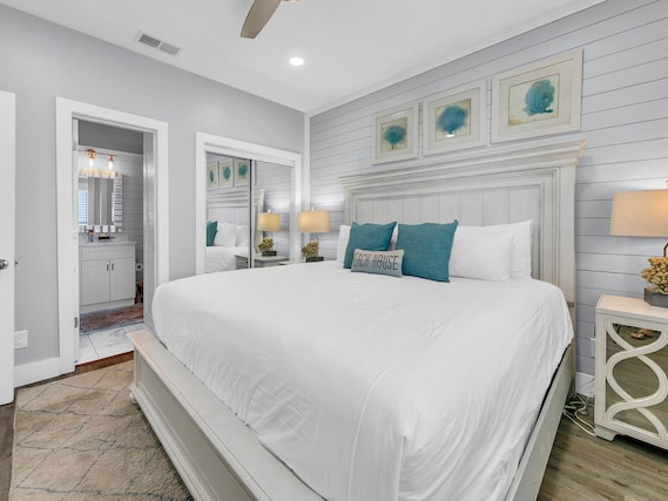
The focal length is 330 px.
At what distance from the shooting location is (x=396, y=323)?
3.97 ft

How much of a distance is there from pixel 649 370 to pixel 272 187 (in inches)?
146

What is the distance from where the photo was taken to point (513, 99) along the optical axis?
267 cm

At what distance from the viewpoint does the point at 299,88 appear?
12.1 ft

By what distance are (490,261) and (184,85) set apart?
315cm

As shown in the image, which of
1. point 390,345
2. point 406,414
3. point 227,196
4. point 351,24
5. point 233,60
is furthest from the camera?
point 227,196

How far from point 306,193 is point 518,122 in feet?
8.36

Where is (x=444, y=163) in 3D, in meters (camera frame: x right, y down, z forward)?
(0.97, -0.77, 2.99)

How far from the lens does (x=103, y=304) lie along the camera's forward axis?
14.2ft

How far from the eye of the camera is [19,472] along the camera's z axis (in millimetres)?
1522

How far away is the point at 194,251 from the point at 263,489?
2.81 m

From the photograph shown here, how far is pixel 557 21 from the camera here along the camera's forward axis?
2.47 metres

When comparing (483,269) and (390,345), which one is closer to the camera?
(390,345)

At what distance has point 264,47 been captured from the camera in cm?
287

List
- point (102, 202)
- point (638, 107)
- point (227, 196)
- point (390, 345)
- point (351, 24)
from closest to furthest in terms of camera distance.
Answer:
point (390, 345)
point (638, 107)
point (351, 24)
point (227, 196)
point (102, 202)

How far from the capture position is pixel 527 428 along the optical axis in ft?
4.08

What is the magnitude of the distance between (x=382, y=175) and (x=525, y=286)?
1.87 meters

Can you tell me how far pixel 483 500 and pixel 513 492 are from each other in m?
0.26

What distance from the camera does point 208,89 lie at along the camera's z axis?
3373 mm

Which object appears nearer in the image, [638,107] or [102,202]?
[638,107]

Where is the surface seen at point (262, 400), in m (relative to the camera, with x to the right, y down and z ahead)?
(-0.24, 0.50, 1.09)

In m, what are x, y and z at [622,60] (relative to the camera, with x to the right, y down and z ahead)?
(1.86, -1.23, 2.21)
